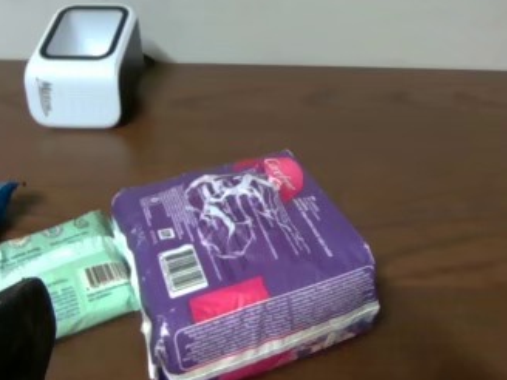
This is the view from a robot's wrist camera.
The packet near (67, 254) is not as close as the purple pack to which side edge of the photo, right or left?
Right.
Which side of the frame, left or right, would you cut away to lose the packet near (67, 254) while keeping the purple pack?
Left.
